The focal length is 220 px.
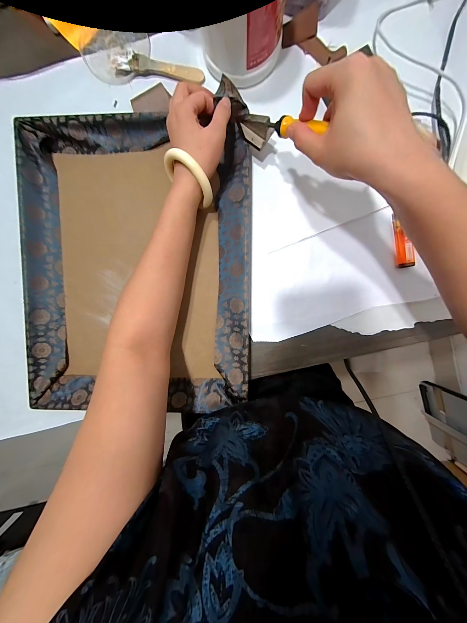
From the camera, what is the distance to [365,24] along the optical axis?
12.35 inches

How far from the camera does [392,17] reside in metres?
0.31

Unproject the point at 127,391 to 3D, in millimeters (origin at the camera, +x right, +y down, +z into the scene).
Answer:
(-114, 86, 232)

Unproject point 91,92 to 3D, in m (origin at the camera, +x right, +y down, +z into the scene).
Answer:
(-0.225, -0.347, 0.343)

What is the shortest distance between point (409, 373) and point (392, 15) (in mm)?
1235

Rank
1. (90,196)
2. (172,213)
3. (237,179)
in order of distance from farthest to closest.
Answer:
(90,196)
(237,179)
(172,213)

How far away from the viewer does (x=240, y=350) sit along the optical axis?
0.33m

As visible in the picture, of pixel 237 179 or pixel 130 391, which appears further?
pixel 237 179

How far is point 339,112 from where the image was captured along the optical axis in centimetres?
18.6

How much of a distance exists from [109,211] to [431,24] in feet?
1.79

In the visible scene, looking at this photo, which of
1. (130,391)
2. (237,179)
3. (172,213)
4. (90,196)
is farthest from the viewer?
(90,196)

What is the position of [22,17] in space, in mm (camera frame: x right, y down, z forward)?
(-337, -467, 345)

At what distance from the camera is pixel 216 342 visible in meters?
0.34

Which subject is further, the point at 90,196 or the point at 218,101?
the point at 90,196

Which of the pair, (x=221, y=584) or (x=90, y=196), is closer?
(x=221, y=584)

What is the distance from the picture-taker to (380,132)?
0.18 m

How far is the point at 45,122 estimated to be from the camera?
1.045 ft

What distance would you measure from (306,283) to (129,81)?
0.42 meters

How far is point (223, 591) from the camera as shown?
0.12m

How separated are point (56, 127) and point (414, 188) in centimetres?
46.9

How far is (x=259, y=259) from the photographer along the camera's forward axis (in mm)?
346

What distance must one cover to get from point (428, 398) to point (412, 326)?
3.383 feet

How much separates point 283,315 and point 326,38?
0.41 meters
